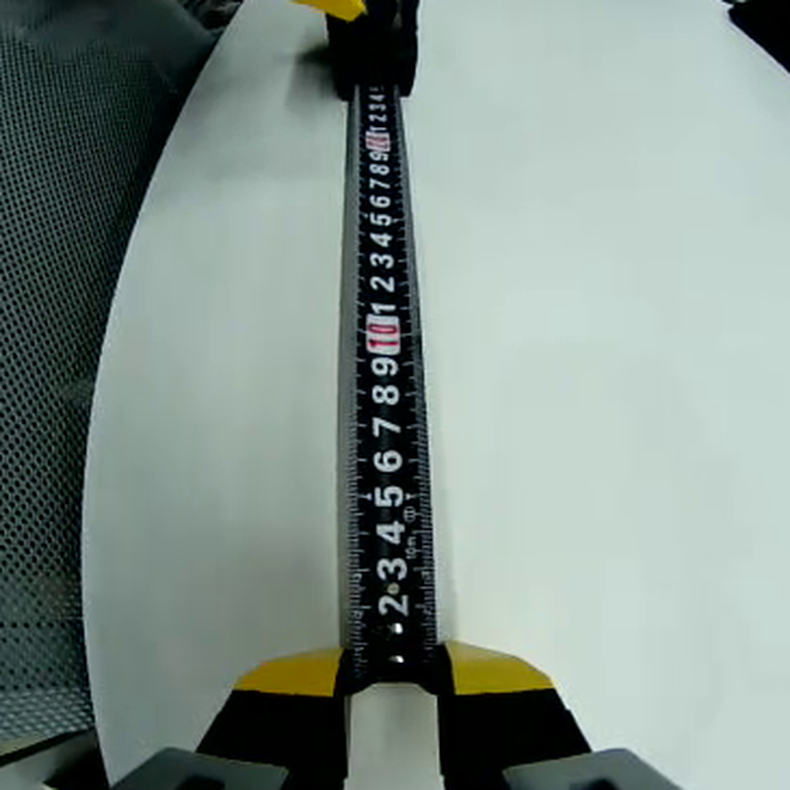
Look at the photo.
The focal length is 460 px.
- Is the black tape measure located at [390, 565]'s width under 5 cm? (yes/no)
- Yes
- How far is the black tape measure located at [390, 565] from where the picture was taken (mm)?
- 119 mm
